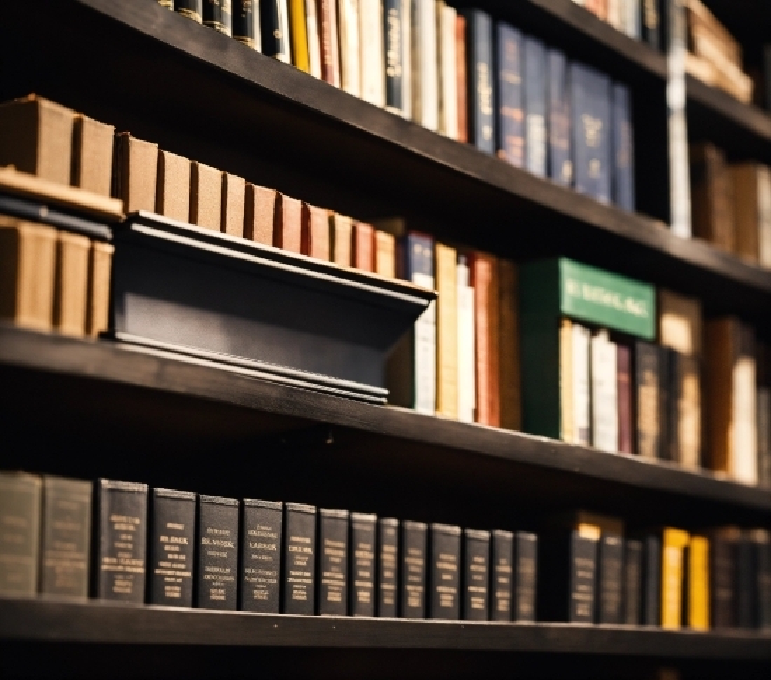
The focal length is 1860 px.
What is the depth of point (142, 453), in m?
2.65
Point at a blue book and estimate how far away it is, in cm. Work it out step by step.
Position in the image: (509, 94)
Opposite edges: (506, 24), (512, 164)
Size in the image = sqrt((512 - 506)**2 + (164 - 24)**2) = 140 px
Real size ~ 22.0 cm
Distance from the camera = focal length * real size / size in the image = 1860 * 22.0 / 140 = 292.3 cm
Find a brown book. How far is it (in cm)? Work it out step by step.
Position in the image: (487, 337)
Opposite edges: (484, 254), (489, 424)
Size in the image = sqrt((489 - 484)**2 + (424 - 254)**2) = 170 px
Real size ~ 25.9 cm
Distance from the camera = focal length * real size / size in the image = 1860 * 25.9 / 170 = 283.4 cm
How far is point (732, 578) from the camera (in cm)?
320.5
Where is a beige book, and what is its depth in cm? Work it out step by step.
Position in the image: (446, 331)
Opposite edges: (446, 246), (447, 417)
Size in the image = sqrt((447 - 446)**2 + (417 - 246)**2) = 171 px
Real size ~ 25.3 cm
Distance from the camera = focal length * real size / size in the image = 1860 * 25.3 / 171 = 275.2 cm
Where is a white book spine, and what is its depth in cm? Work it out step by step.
Position in the image: (604, 393)
Opposite edges: (603, 331), (606, 450)
Size in the image = sqrt((606 - 603)**2 + (450 - 331)**2) = 119 px
Real size ~ 19.0 cm
Distance from the camera = focal length * real size / size in the image = 1860 * 19.0 / 119 = 297.0 cm
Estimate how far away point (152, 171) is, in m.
2.42
